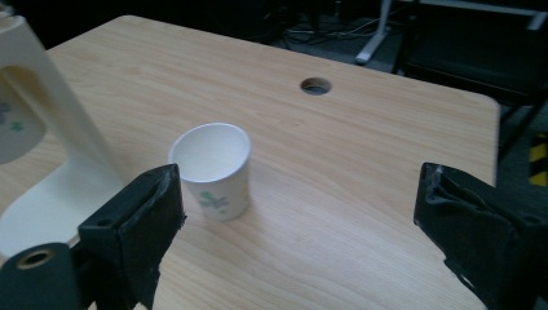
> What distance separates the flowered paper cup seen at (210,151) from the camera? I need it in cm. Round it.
Looks like 28 centimetres.
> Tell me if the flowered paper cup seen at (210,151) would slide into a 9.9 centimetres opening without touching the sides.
Yes
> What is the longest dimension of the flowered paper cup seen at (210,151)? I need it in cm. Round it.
Looks like 9 centimetres.
